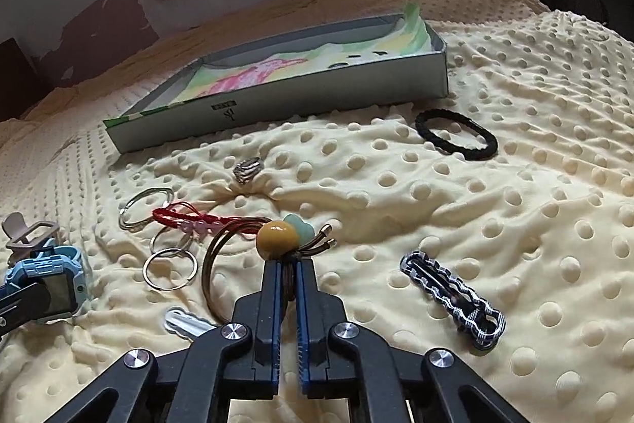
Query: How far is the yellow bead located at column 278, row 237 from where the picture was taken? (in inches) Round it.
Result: 5 in or so.
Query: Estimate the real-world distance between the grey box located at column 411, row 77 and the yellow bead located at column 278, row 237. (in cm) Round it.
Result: About 15 cm, straight-line.
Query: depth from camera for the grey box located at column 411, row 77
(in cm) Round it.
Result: Its depth is about 20 cm.
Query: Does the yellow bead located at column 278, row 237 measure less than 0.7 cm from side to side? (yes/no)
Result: No.
